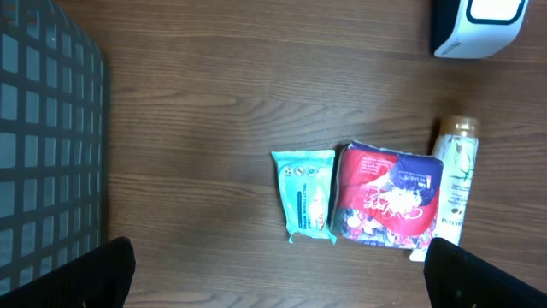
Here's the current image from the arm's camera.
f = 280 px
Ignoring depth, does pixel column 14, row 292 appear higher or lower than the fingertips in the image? lower
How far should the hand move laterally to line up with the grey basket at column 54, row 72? left 20.3 centimeters
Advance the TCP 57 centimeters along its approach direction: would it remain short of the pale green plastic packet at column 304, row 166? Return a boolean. false
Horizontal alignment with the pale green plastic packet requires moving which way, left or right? right
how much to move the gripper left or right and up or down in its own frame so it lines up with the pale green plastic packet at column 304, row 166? right 4.1 centimeters, down 10.8 centimeters
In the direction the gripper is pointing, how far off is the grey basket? about 19.0 centimeters
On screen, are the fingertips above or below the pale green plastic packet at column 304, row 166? below
